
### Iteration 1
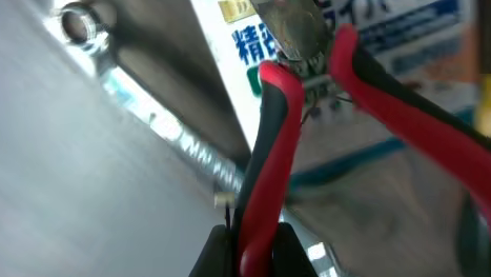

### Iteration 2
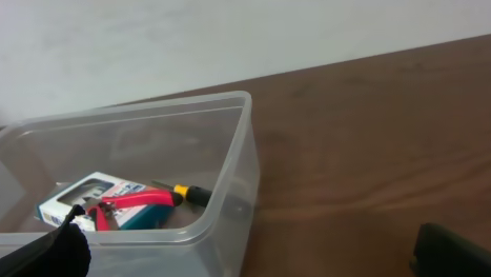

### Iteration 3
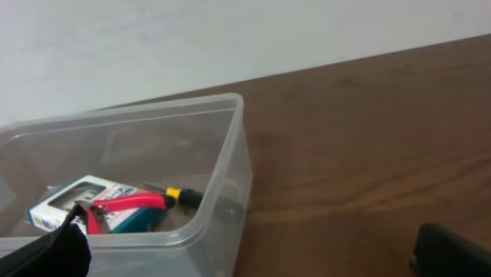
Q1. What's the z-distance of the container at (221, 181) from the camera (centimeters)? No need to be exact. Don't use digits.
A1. twenty-five centimetres

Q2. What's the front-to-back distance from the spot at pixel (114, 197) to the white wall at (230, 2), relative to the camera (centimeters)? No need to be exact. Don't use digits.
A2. eighteen centimetres

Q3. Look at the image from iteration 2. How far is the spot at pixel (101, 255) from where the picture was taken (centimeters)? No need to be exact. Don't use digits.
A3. twenty-four centimetres

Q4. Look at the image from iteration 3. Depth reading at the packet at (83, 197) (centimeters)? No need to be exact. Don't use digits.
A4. thirty-seven centimetres

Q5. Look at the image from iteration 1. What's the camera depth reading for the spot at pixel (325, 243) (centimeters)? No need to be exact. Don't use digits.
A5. seventeen centimetres

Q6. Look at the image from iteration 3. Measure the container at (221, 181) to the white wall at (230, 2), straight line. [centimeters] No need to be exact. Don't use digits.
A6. thirty-nine centimetres

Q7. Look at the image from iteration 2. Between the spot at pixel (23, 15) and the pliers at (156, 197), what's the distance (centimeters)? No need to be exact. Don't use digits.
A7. forty-six centimetres

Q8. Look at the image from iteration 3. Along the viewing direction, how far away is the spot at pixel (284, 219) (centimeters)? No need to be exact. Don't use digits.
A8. thirty-three centimetres

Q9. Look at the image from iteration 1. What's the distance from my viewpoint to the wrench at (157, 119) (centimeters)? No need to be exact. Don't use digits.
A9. fourteen centimetres

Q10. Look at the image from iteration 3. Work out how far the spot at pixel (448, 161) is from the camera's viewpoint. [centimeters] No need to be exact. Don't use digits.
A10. thirty-four centimetres

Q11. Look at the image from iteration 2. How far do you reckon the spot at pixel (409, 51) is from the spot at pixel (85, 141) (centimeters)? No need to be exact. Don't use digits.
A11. fifty-two centimetres

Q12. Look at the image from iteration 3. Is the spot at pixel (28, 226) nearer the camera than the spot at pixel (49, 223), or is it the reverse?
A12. the spot at pixel (49, 223)

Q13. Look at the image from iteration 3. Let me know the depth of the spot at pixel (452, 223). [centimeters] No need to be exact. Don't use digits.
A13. twenty-eight centimetres

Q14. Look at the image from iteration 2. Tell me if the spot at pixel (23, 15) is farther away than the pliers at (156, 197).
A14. yes

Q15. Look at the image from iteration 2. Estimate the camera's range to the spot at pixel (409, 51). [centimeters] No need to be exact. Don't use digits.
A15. fifty-seven centimetres

